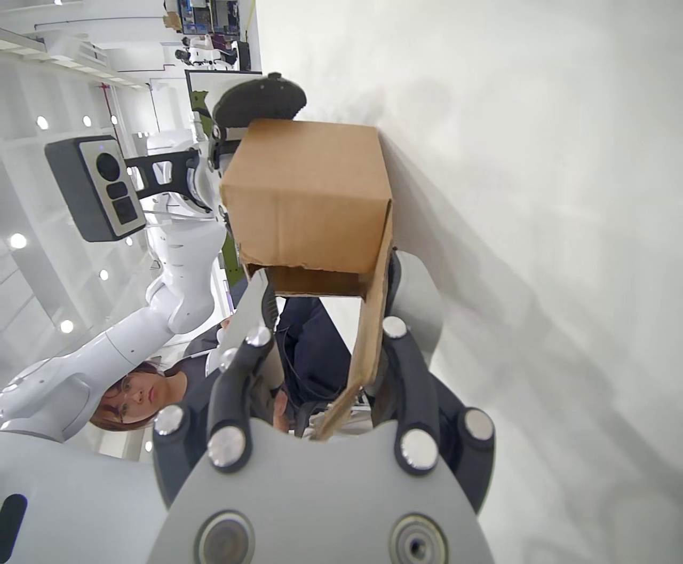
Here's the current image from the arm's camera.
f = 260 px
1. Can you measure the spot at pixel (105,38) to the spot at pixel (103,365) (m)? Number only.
6.44
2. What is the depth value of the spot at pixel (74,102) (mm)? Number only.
4608
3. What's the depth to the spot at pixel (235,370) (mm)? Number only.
75
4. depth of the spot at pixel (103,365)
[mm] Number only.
446
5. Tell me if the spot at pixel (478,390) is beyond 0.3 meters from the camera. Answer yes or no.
No.
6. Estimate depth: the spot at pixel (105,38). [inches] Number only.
154
